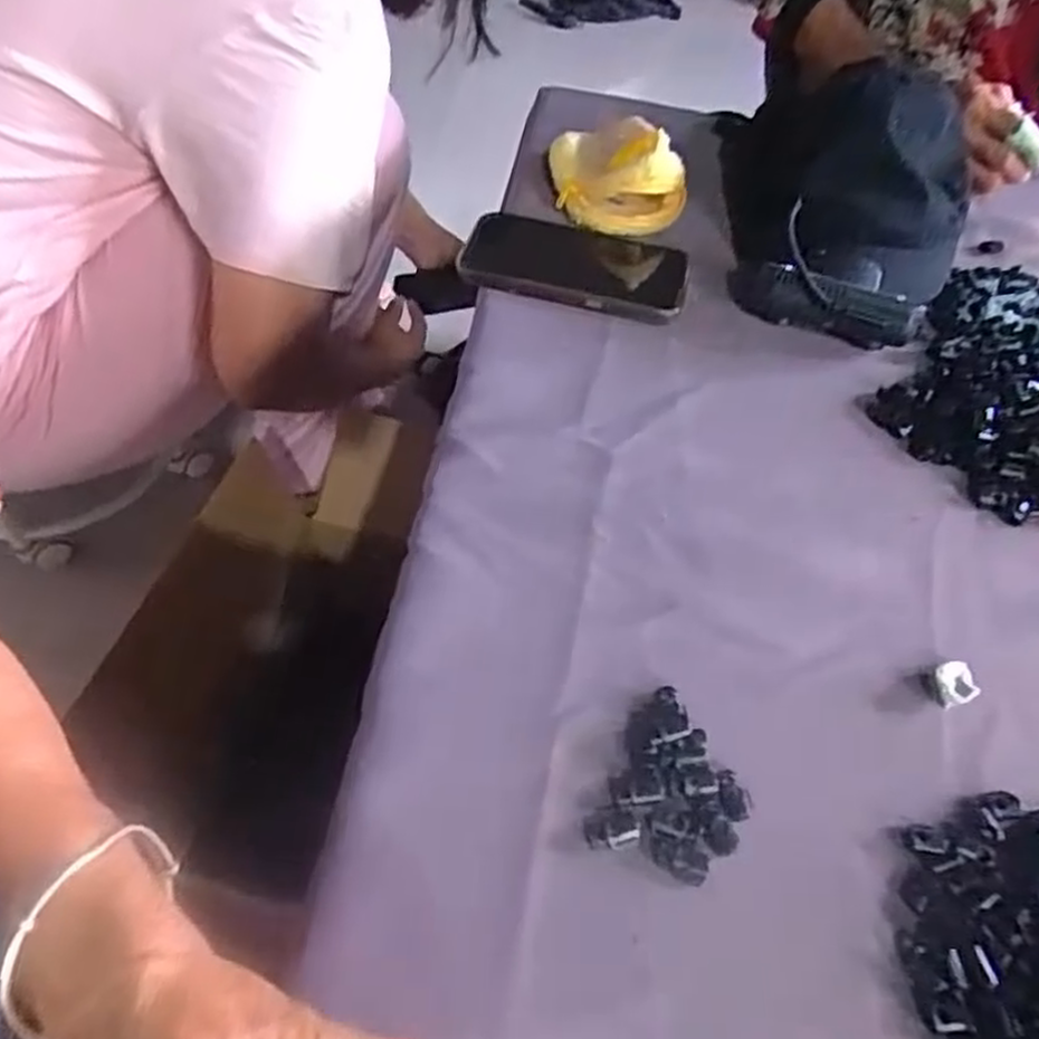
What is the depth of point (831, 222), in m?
0.520
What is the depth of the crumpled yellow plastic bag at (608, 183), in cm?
60.7
